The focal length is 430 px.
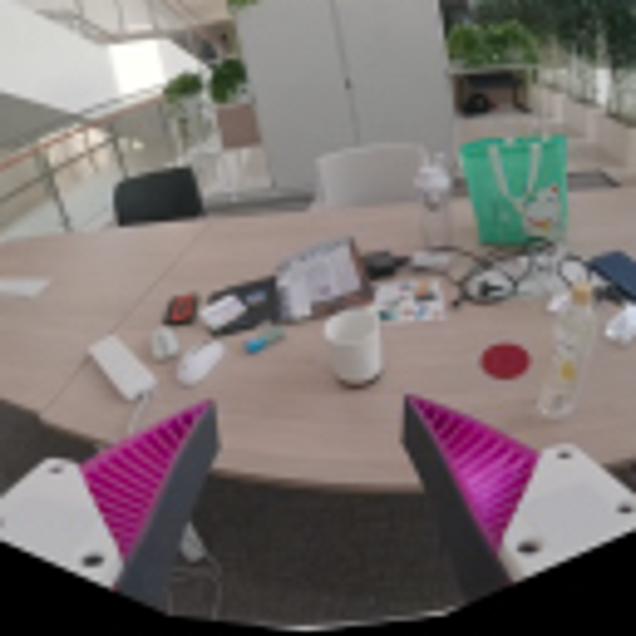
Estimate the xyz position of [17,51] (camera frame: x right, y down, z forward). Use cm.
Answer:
(-277.2, -226.4, 261.7)

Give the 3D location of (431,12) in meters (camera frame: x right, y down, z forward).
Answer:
(0.870, -2.192, 2.505)

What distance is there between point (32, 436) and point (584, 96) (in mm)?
5542

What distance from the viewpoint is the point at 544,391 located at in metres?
0.59

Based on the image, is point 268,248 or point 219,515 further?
point 219,515

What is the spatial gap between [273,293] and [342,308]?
19.1 centimetres

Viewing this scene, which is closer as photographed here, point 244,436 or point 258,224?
point 244,436

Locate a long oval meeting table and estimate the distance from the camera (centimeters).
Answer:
(101, 308), 114.4 centimeters

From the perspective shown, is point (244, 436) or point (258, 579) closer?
point (244, 436)

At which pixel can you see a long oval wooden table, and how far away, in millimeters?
[51, 308], 1202 millimeters

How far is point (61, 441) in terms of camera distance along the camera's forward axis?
1.81 meters

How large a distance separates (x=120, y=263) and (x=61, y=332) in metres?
0.40

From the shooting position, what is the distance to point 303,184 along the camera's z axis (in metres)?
3.50

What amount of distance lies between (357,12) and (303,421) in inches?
121.02

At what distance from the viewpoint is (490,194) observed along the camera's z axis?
96.3 cm

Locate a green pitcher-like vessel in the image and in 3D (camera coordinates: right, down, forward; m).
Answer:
[510, 189], at (0.467, -0.291, 0.933)

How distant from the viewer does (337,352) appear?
70.8 centimetres

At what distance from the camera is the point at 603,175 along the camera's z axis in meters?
2.76

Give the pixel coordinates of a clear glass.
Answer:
(559,347)

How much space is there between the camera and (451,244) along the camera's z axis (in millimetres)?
1067

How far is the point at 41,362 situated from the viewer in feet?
3.15
